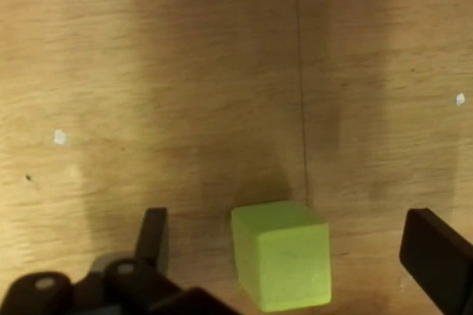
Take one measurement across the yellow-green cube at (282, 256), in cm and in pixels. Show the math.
Actual size ≈ 4.3 cm
Edge pixels: (276, 201), (289, 310)
Apparent size = √((289 − 276)² + (310 − 201)²) = 110 px
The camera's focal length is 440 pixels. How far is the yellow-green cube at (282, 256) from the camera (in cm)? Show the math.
Distance = focal length × actual size / apparent size = 440 × 4.3 / 110 = 17.2 cm
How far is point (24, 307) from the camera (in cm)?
9.7
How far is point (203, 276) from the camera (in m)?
0.194
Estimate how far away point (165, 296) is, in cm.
9.9
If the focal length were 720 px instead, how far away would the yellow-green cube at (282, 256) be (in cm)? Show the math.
Distance = focal length × actual size / apparent size = 720 × 4.3 / 110 = 28.1 cm
